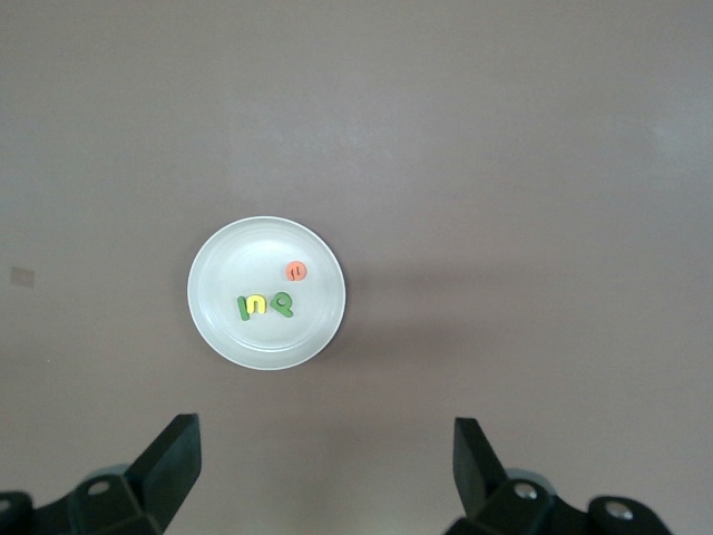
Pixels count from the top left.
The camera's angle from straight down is 8 deg.
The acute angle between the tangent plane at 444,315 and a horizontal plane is 0 deg.
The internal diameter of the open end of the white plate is 18.5 centimeters.
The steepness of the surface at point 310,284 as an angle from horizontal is 3 deg.
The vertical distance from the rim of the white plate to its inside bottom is 1.9 centimeters.
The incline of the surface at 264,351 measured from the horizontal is 31 deg.
